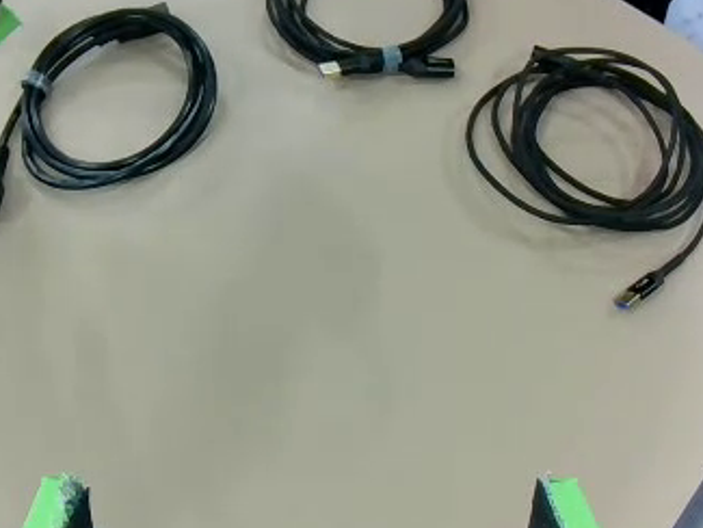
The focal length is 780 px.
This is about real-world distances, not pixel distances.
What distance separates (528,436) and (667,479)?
89 millimetres

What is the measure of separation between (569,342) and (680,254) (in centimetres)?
9.7

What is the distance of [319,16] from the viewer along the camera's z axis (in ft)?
1.900

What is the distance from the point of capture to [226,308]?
1.554 ft

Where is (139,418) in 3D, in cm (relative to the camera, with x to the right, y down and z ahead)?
(-12.4, 9.1, 44.3)

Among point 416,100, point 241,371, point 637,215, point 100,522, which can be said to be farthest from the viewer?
point 416,100

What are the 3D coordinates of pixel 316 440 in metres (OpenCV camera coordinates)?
(-0.019, 0.100, 0.437)

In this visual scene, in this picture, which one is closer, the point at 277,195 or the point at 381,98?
the point at 277,195

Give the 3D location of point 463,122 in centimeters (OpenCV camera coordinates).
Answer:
(7.8, -9.8, 53.3)

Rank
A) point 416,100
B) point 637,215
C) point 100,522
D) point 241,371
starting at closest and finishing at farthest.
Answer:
point 100,522 → point 241,371 → point 637,215 → point 416,100

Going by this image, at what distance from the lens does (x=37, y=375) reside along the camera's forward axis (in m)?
0.455

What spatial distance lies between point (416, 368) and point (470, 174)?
0.140 metres

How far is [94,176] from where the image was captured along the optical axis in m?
0.508

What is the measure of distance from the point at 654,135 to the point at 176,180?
33.7 cm

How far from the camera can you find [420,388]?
45.1 cm

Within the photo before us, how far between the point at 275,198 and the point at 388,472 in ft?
0.628

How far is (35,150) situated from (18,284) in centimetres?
10.3

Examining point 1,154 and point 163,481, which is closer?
point 163,481

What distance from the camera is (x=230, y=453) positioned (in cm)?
43.4

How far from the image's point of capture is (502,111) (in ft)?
1.761

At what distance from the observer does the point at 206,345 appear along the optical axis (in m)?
0.463

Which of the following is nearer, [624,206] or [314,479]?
[314,479]

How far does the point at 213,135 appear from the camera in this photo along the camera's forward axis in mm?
531
